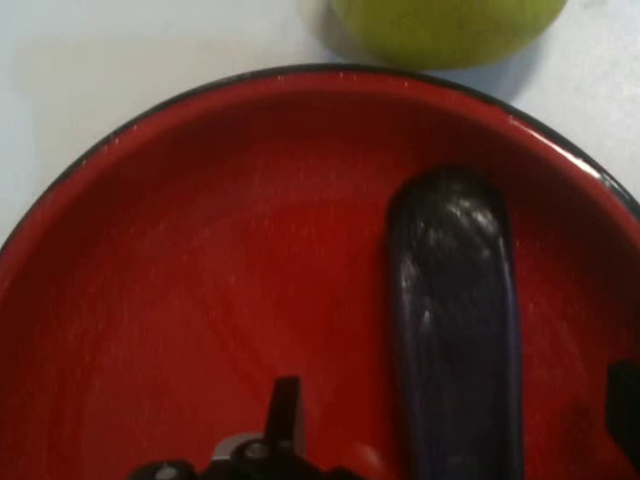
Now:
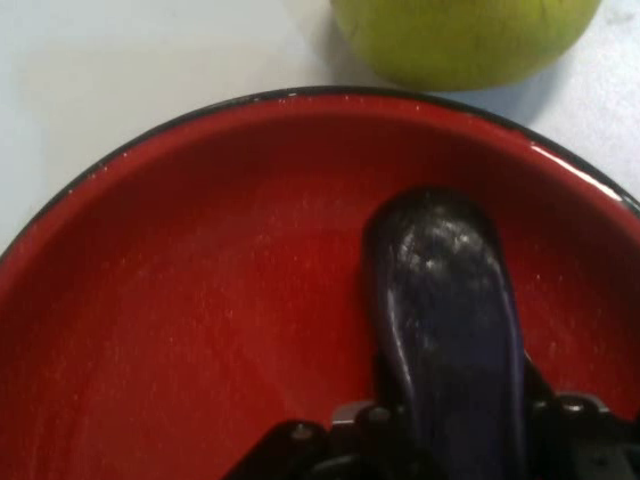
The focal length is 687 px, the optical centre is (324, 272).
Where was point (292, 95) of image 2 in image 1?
[289, 72]
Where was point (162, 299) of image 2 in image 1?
[167, 265]
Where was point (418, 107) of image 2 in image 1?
[407, 84]
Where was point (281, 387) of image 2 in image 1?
[280, 346]
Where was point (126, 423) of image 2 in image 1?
[135, 381]
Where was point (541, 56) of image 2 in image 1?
[520, 36]
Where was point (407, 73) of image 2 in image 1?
[396, 52]
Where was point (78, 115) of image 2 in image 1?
[85, 93]
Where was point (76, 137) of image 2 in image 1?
[84, 114]
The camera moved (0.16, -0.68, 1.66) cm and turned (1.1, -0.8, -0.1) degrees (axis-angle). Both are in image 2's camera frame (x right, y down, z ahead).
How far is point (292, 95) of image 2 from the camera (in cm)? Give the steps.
Match in image 1: (289, 72)
Lens distortion: small
With the camera's turn undone = (289, 72) rotated by (-1.1, 0.8, 0.1) degrees = (299, 86)
Shift in y = 86 - 95 = -9 px, too small to triangulate
Depth ≈ 20.1 cm
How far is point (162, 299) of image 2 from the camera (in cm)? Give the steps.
Match in image 1: (167, 265)
Lens distortion: small
With the camera's turn undone = (167, 265) rotated by (-1.1, 0.8, 0.1) degrees = (177, 278)
Shift in y = 278 - 299 = -21 px
Pixels from centre = 278 - 272 = 6 px
Depth = (focal length × move down - pixels from centre × move ahead) / shift = (687 × (-0.68) - 6 × 1.66) / (-21) = (-467.16 - 9.96) / (-21) = -477.12 / (-21) = 22.7 cm
